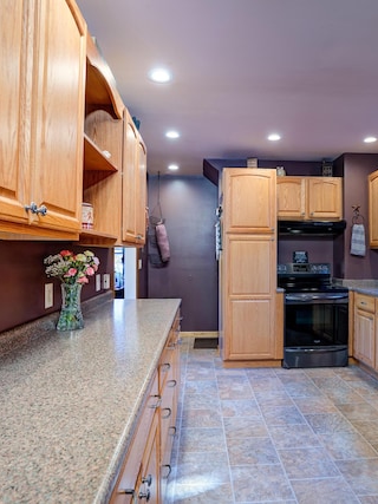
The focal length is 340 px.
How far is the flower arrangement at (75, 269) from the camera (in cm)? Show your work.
Edge pixels: (43, 262), (99, 263)
Actual span ≈ 26.9 cm
Apparent span = √((99 − 43)² + (263 − 262)²) = 56 px
Depth = focal length × actual span / apparent span = 340 × 26.9 / 56 = 163.3 cm
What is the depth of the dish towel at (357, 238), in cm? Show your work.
Edge pixels: (360, 223), (357, 256)
Actual span ≈ 38.6 cm
Apparent span = √((360 − 357)² + (256 − 223)²) = 33 px
Depth = focal length × actual span / apparent span = 340 × 38.6 / 33 = 397.7 cm
